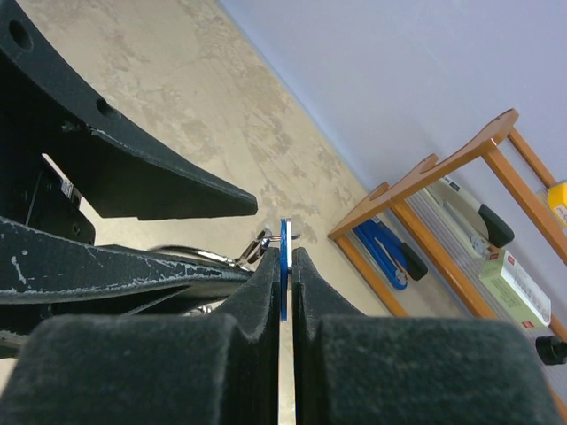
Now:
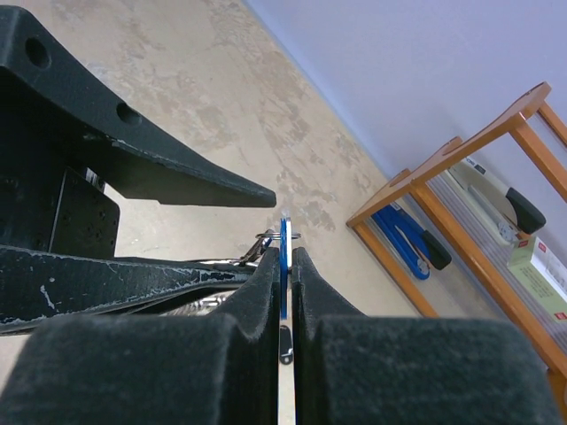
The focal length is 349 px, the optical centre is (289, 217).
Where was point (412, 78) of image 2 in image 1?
[391, 96]
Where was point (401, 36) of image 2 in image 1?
[381, 56]
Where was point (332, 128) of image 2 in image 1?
[314, 142]
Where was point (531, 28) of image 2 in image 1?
[499, 56]
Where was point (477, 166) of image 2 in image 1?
[451, 183]
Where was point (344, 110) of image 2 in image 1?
[325, 124]
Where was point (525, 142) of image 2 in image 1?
[496, 166]
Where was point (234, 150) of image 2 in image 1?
[218, 163]
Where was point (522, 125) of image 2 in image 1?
[493, 150]
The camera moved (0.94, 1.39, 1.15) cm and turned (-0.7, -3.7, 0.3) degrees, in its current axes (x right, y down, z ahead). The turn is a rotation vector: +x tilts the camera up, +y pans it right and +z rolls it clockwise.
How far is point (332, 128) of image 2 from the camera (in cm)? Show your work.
Same point in image 1: (314, 142)
Lens distortion: small
Corrected for the turn = (314, 142) rotated by (0.7, 3.7, -0.3) degrees = (336, 137)
Disparity in y = 137 - 128 = 9 px, too small to triangulate
Depth ≈ 65.9 cm
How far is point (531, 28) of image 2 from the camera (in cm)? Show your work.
Same point in image 1: (499, 56)
Lens distortion: small
Corrected for the turn = (499, 56) rotated by (0.7, 3.7, -0.3) degrees = (531, 43)
Disparity in y = 43 - 28 = 15 px
Pixels from centre = 43 - 217 = -174 px
Depth = (focal length × move down - pixels from centre × move ahead) / disparity = (349 × 1.39 - (-174) × 1.15) / 15 = (485.11 - (-200.1)) / 15 = 685.21 / 15 = 45.7 cm
